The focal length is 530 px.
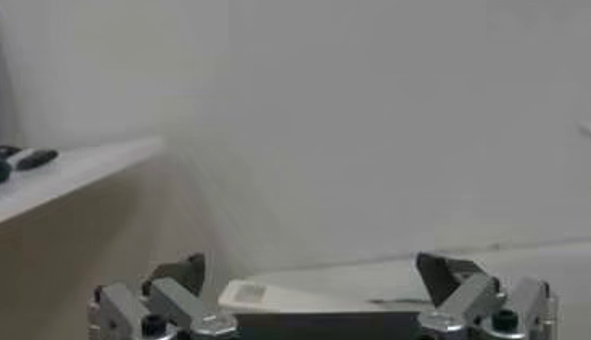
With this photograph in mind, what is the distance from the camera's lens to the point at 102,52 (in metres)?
0.721

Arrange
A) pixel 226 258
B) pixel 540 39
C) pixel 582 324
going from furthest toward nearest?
pixel 226 258 → pixel 540 39 → pixel 582 324

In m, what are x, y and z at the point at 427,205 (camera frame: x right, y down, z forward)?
(0.169, 0.045, 0.690)

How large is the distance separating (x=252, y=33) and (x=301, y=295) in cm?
36.2

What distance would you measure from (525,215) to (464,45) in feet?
0.733

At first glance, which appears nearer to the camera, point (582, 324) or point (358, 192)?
point (582, 324)

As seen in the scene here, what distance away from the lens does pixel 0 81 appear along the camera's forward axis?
757 millimetres

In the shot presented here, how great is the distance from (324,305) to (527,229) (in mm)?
350

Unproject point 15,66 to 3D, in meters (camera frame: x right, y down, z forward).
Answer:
(-0.407, -0.149, 0.750)

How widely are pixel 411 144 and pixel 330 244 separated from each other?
6.81 inches

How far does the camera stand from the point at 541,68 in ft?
2.057

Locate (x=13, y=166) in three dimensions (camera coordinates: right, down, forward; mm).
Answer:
(-315, -4, 583)

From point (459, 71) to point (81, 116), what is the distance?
518 millimetres

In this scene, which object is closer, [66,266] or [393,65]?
[393,65]

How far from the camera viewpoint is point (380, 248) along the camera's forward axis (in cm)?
71.7

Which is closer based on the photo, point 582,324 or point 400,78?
point 582,324

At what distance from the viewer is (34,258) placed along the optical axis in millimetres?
817

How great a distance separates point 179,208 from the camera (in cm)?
75.4

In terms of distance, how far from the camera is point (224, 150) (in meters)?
0.722

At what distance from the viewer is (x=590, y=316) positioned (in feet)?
1.619

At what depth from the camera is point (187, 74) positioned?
70.7 centimetres

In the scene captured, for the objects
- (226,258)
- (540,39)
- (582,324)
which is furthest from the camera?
(226,258)

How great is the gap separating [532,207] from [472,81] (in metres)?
0.173
